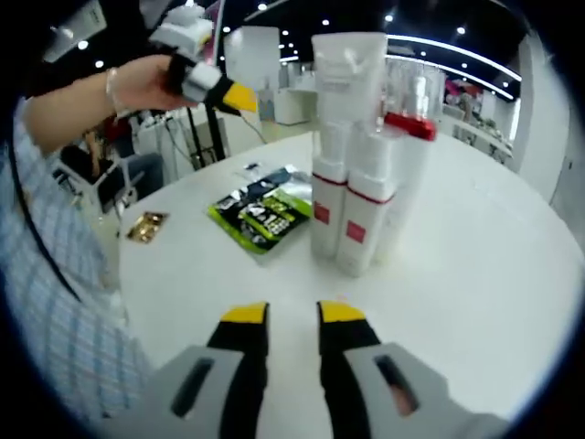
Operator: From the camera, how far is point (x=341, y=126) (cm)?
Robot: about 10.9cm
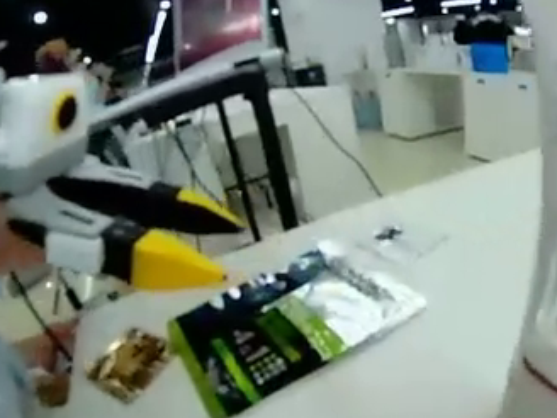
Operator: From the camera, how far is point (x=323, y=5) (cm)?
Robot: about 354.6cm
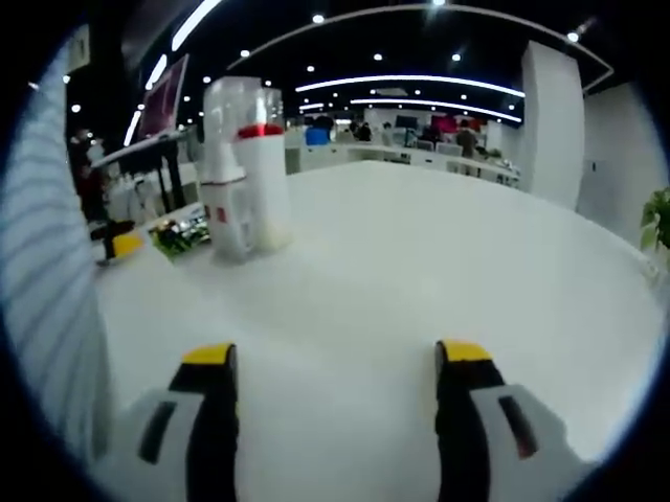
Operator: From the camera, how far is point (x=315, y=149) (cm)?
Robot: about 254.2cm
